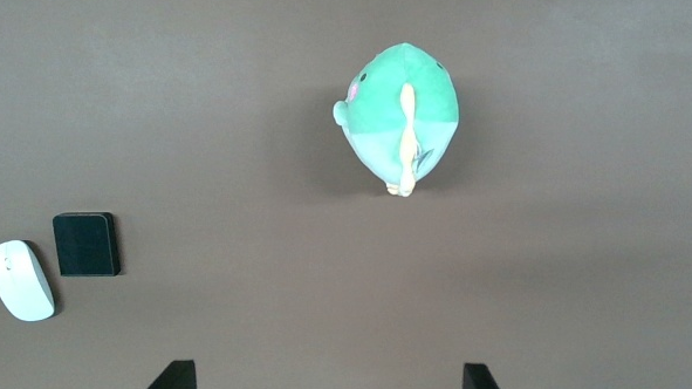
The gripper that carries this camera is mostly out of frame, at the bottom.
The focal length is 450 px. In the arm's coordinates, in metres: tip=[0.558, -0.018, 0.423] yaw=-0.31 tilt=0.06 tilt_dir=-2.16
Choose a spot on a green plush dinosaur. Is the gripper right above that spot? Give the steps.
Green plush dinosaur: pixel (398, 116)
Spot straight below the gripper: (357, 198)
Error right in the picture ≈ 0.040 m
Error up in the picture ≈ 0.098 m
Picture right, in the arm's axes = (cos(yaw), sin(yaw)) = (cos(-0.31), sin(-0.31)) = (0.952, -0.305)
Picture up, in the arm's axes = (-sin(yaw), cos(yaw)) = (0.305, 0.952)
Move = error right · picture right + error up · picture up = 0.040 · (0.952, -0.305) + 0.098 · (0.305, 0.952) = (0.068, 0.081) m
New position = tip + move = (0.558, -0.018) + (0.068, 0.081) = (0.626, 0.063) m
Distance to move = √(0.068² + 0.081²) = 0.106 m
Lined up (within 0.02 m)? 0.106 ≥ 0.02, so no
